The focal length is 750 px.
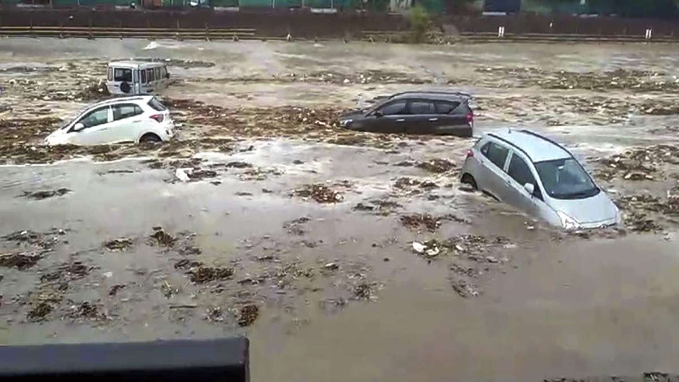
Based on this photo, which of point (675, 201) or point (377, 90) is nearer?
point (675, 201)

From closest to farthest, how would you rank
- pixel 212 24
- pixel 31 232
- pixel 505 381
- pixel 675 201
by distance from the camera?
pixel 505 381, pixel 31 232, pixel 675 201, pixel 212 24

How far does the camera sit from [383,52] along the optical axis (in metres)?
47.2

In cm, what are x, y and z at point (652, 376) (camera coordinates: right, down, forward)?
(250, 148, 597)

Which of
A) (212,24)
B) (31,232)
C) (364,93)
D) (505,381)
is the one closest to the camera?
(505,381)

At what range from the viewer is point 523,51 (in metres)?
48.6

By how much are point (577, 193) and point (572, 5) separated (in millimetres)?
49311

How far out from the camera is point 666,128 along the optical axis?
25.6 metres

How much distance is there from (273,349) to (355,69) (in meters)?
30.9

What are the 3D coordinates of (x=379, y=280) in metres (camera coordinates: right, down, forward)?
(0.64, 1.44, 12.00)

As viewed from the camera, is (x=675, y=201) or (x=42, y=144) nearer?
(x=675, y=201)

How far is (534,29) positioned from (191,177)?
142 feet

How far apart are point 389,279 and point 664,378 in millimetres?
7024

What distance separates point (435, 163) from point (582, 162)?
4.04 metres

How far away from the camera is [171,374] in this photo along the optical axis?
1.39 meters

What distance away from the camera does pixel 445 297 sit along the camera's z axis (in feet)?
37.6

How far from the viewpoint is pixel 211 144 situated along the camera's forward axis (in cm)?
2112

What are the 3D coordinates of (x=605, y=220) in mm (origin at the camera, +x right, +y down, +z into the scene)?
(5016, 556, 14109)

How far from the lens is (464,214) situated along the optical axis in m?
15.3

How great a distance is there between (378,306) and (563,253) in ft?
13.3

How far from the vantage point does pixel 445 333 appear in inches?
406

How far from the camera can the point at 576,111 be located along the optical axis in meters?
28.4

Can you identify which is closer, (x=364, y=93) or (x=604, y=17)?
(x=364, y=93)
